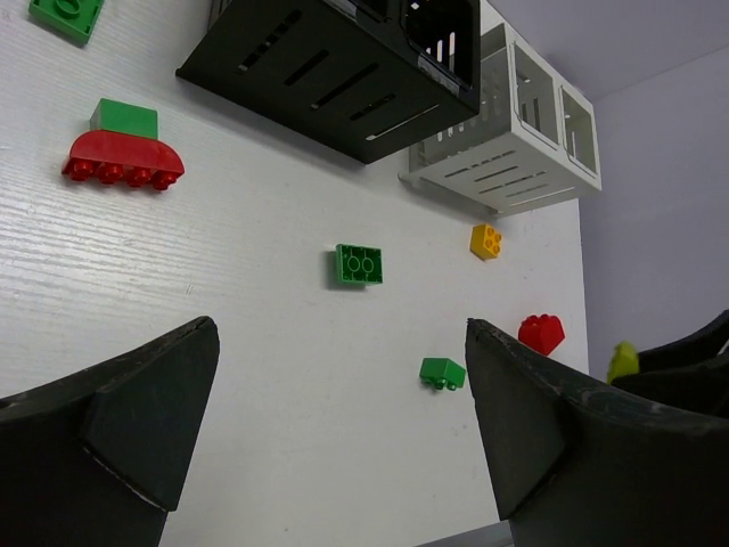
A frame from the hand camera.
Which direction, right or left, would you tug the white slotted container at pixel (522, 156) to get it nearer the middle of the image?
left
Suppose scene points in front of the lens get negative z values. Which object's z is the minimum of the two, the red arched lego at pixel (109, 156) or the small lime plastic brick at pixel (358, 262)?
the small lime plastic brick
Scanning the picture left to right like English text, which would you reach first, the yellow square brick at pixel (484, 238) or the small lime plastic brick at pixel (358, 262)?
the small lime plastic brick
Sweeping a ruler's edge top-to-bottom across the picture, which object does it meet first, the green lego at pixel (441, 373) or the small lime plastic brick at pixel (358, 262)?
the small lime plastic brick
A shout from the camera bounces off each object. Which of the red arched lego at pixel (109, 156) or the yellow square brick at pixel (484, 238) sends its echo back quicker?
the red arched lego
